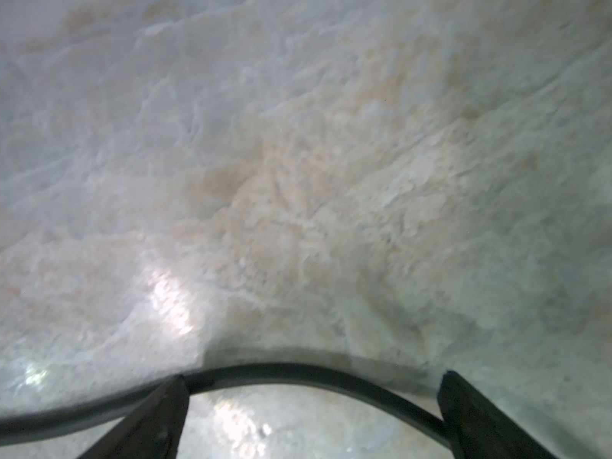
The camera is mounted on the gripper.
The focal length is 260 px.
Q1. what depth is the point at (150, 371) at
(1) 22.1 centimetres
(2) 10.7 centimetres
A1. (2) 10.7 centimetres

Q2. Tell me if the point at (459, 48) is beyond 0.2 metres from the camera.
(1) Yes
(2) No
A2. (2) No

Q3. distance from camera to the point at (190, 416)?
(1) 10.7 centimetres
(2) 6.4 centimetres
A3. (1) 10.7 centimetres

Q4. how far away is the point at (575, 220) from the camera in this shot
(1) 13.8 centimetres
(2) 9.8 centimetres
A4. (2) 9.8 centimetres

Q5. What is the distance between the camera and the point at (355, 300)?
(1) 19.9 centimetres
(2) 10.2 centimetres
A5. (2) 10.2 centimetres

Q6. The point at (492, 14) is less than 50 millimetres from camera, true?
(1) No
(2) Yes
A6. (1) No

